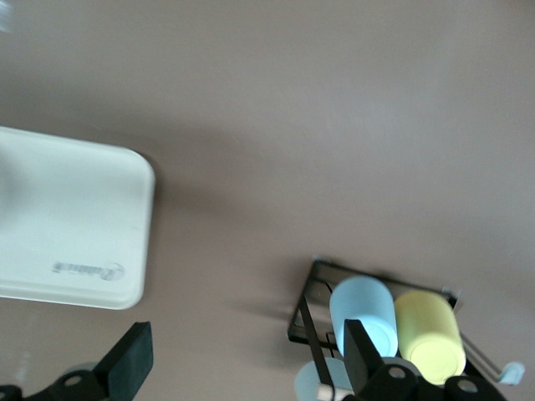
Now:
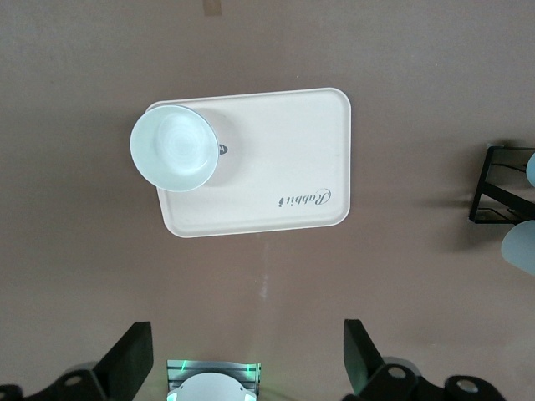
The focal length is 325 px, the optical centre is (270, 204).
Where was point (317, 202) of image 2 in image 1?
[104, 277]
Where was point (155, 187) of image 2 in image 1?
out of view
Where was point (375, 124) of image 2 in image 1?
[186, 203]
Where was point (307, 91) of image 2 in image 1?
[104, 146]
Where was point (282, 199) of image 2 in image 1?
[59, 264]
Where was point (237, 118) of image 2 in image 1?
[11, 154]
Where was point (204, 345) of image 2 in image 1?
out of view
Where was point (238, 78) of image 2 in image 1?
[19, 107]
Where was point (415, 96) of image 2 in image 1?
[235, 184]
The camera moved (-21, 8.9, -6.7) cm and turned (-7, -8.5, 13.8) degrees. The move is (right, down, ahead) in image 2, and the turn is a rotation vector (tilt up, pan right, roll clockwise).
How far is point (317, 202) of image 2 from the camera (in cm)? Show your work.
Match in image 1: (104, 277)
Lens distortion: small
Corrected for the turn = (104, 277) rotated by (7, 8.5, -13.8) degrees = (179, 262)
Parallax in x = 179 − 317 = -138 px
Pixels from centre = 179 − 270 = -91 px
Depth = (focal length × move right − pixels from centre × move ahead) / parallax = (325 × (-21) − (-91) × (-6.7)) / (-138) = (-6825 − 609.7) / (-138) = -7434.7 / (-138) = 53.9 cm
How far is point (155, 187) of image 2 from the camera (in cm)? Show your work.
Match in image 1: out of view, so can't triangulate
Estimated depth ≈ 52.0 cm
